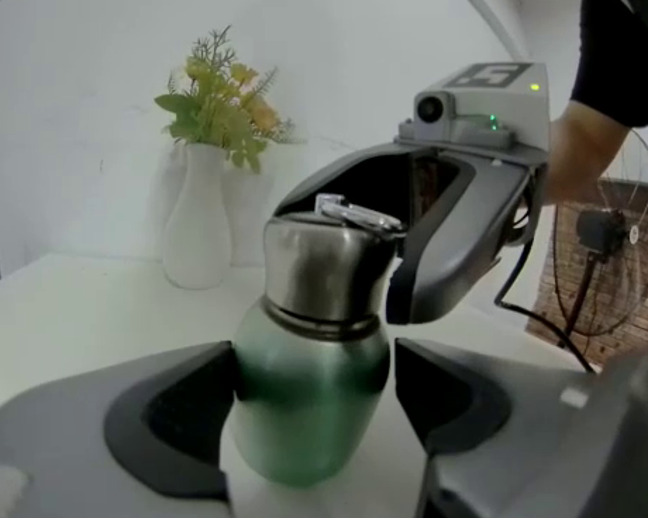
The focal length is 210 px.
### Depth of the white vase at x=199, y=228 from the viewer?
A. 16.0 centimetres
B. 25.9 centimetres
B

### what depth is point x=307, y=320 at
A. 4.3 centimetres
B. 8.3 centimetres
B

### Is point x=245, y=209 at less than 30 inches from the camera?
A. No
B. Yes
B

